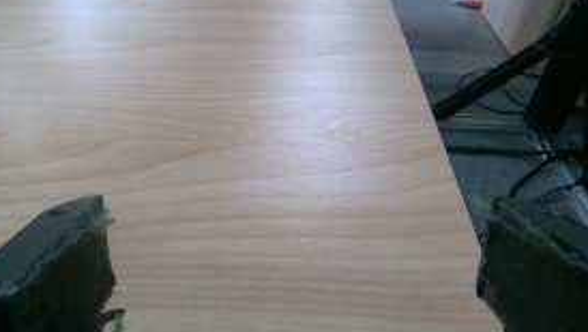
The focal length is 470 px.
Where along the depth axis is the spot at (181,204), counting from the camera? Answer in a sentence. The estimated depth of the spot at (181,204) from the camera is 6.8 inches.
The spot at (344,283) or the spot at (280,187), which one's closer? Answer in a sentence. When the spot at (280,187) and the spot at (344,283) are compared by distance to the camera, the closer is the spot at (344,283).
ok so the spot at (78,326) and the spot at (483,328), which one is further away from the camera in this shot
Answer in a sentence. Comparing the spot at (483,328) and the spot at (78,326), the more distant object is the spot at (483,328).
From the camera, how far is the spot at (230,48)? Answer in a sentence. Looking through the camera, the spot at (230,48) is about 10.9 inches away.
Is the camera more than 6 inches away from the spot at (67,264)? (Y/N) N.
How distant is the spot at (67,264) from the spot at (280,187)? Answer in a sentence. The distance separating the spot at (280,187) and the spot at (67,264) is roughly 4.6 inches.
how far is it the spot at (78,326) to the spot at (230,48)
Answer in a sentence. Measured point to point, the spot at (78,326) and the spot at (230,48) are 8.8 inches apart.
